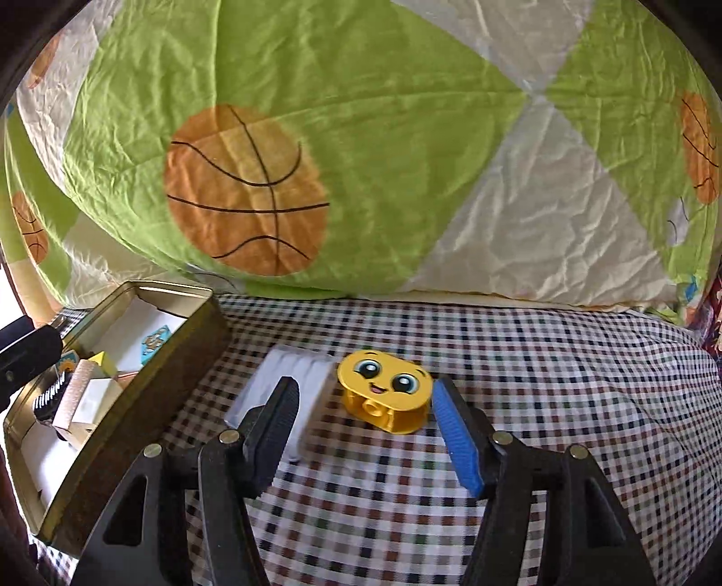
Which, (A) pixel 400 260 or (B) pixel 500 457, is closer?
(B) pixel 500 457

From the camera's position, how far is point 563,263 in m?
0.210

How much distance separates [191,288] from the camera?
23.2 cm

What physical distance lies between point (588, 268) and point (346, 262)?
238 mm

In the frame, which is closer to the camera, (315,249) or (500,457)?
(500,457)

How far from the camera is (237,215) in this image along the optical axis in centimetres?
20.2

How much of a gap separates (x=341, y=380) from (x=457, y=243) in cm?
13.9

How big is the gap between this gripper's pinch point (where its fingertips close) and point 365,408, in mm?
48

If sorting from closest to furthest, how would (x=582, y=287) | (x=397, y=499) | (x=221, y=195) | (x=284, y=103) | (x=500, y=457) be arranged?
(x=500, y=457) → (x=397, y=499) → (x=284, y=103) → (x=221, y=195) → (x=582, y=287)

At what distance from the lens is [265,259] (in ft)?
0.740

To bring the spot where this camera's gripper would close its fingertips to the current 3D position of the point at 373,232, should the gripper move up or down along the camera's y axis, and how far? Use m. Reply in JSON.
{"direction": "up", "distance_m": 0.096}

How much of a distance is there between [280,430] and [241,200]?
0.605ft

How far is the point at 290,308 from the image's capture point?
28.4cm

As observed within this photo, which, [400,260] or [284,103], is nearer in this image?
[284,103]

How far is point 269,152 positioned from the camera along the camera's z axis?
17.3 centimetres

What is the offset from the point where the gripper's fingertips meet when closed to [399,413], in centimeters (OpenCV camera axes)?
(1.9, 2.4, 2.4)

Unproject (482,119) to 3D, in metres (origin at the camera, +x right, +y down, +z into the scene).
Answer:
(0.084, -0.136, 0.150)

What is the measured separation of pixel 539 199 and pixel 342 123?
163 millimetres

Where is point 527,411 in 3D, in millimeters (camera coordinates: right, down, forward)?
(118, 73, 165)

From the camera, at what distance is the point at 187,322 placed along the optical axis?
18.6 cm

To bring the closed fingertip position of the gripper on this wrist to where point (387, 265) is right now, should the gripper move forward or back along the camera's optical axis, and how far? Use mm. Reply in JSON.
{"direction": "forward", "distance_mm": 97}

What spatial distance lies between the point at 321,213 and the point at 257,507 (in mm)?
207

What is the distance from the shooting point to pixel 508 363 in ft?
0.669

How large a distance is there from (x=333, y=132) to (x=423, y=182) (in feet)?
0.246

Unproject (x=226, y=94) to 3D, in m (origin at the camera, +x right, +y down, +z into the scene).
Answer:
(-0.104, -0.163, 0.142)

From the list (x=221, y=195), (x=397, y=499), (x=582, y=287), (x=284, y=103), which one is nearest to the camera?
(x=397, y=499)

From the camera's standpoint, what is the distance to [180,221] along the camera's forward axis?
204mm
